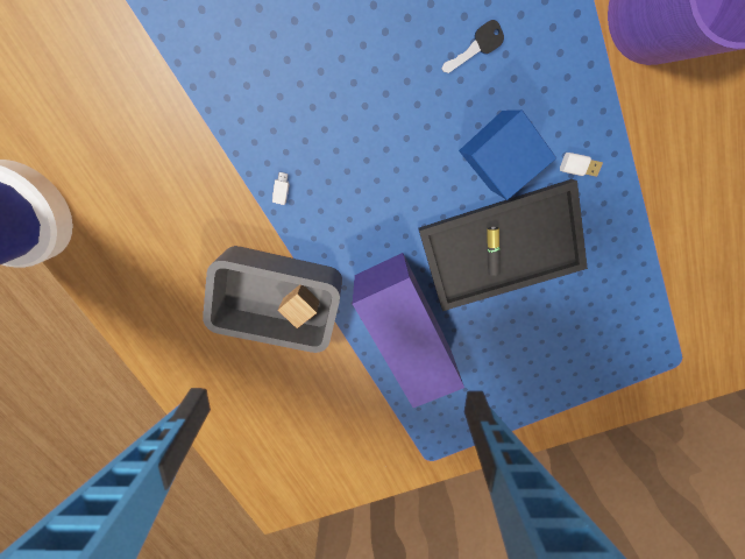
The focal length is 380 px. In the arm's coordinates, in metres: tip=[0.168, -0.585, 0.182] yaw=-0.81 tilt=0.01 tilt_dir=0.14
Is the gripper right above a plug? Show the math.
Plug: at (281, 189)
Spot straight below the gripper: (355, 228)
Offset right in the picture ≈ -0.063 m
Offset up in the picture ≈ 0.035 m
Picture right, in the arm's axes = (cos(yaw), sin(yaw)) = (cos(-0.81), sin(-0.81)) = (0.689, -0.724)
Picture up, in the arm's axes = (-sin(yaw), cos(yaw)) = (0.724, 0.689)
Move = offset right × picture right + offset up × picture up = -0.063 × (0.689, -0.724) + 0.035 × (0.724, 0.689) = (-0.018, 0.070) m
Goal = tip + move = (0.168, -0.585) + (-0.018, 0.070) = (0.150, -0.515) m
Length of the move = √((-0.018)² + 0.070²) = 0.072 m
Lined up (within 0.02 m)? 0.072 ≥ 0.02, so no
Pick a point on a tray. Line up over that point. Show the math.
Tray: at (261, 298)
Spot straight below the gripper: (355, 228)
Offset right in the picture ≈ -0.091 m
Offset up in the picture ≈ -0.071 m
Picture right, in the arm's axes = (cos(yaw), sin(yaw)) = (cos(-0.81), sin(-0.81)) = (0.689, -0.724)
Picture up, in the arm's axes = (-sin(yaw), cos(yaw)) = (0.724, 0.689)
Move = offset right × picture right + offset up × picture up = -0.091 × (0.689, -0.724) + (-0.071) × (0.724, 0.689) = (-0.114, 0.017) m
Goal = tip + move = (0.168, -0.585) + (-0.114, 0.017) = (0.054, -0.568) m
Length of the move = √((-0.114)² + 0.017²) = 0.115 m
Lined up already (within 0.02 m)? 0.115 ≥ 0.02, so no
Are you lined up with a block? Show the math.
Block: at (299, 305)
Spot straight below the gripper: (355, 228)
Offset right in the picture ≈ -0.049 m
Offset up in the picture ≈ -0.065 m
Picture right, in the arm's axes = (cos(yaw), sin(yaw)) = (cos(-0.81), sin(-0.81)) = (0.689, -0.724)
Picture up, in the arm's axes = (-sin(yaw), cos(yaw)) = (0.724, 0.689)
Move = offset right × picture right + offset up × picture up = -0.049 × (0.689, -0.724) + (-0.065) × (0.724, 0.689) = (-0.081, -0.009) m
Goal = tip + move = (0.168, -0.585) + (-0.081, -0.009) = (0.087, -0.594) m
Length of the move = √((-0.081)² + (-0.009)²) = 0.081 m
Lined up (within 0.02 m)? 0.081 ≥ 0.02, so no
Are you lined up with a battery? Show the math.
Battery: at (492, 250)
Spot straight below the gripper: (355, 228)
Offset right in the picture ≈ 0.123 m
Offset up in the picture ≈ -0.015 m
Picture right, in the arm's axes = (cos(yaw), sin(yaw)) = (cos(-0.81), sin(-0.81)) = (0.689, -0.724)
Picture up, in the arm's axes = (-sin(yaw), cos(yaw)) = (0.724, 0.689)
Move = offset right × picture right + offset up × picture up = 0.123 × (0.689, -0.724) + (-0.015) × (0.724, 0.689) = (0.074, -0.099) m
Goal = tip + move = (0.168, -0.585) + (0.074, -0.099) = (0.242, -0.684) m
Length of the move = √(0.074² + (-0.099)²) = 0.124 m
Lined up (within 0.02 m)? 0.124 ≥ 0.02, so no
